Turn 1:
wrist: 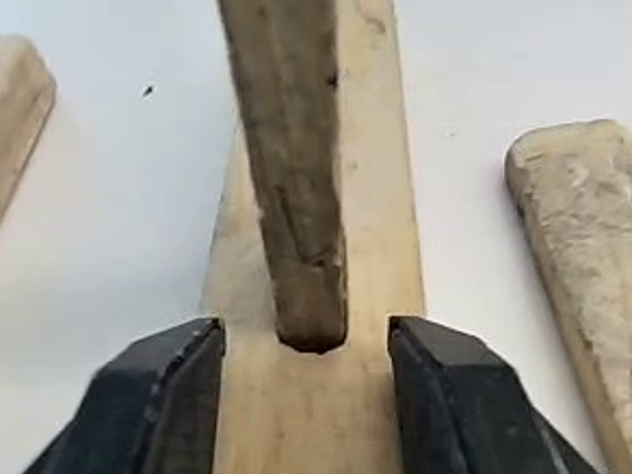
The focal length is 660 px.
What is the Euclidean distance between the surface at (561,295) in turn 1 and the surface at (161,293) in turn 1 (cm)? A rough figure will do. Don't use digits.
Eight centimetres.
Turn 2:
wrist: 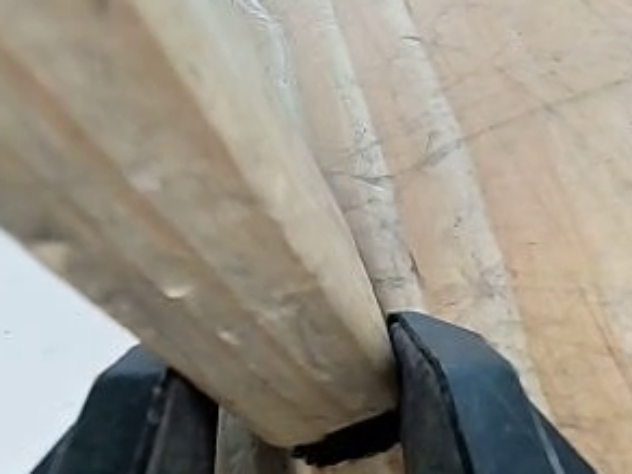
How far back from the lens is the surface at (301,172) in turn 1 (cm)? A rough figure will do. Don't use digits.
Eight centimetres.
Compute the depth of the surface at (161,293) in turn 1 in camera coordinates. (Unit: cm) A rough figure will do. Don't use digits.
Thirteen centimetres.
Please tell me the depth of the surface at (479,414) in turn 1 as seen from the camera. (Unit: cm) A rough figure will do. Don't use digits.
Seven centimetres.
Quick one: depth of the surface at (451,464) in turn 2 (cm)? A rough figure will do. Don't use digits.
Six centimetres.
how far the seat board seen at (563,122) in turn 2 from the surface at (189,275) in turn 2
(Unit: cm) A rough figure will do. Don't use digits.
Nine centimetres.
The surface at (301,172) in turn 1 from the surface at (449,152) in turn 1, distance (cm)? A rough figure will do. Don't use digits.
Nine centimetres.
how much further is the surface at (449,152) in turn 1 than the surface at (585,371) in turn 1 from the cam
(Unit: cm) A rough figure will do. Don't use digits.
Five centimetres.
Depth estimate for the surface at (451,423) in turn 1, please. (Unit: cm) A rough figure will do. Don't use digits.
Seven centimetres.
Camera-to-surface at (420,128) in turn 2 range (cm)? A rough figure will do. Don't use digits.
Fourteen centimetres.
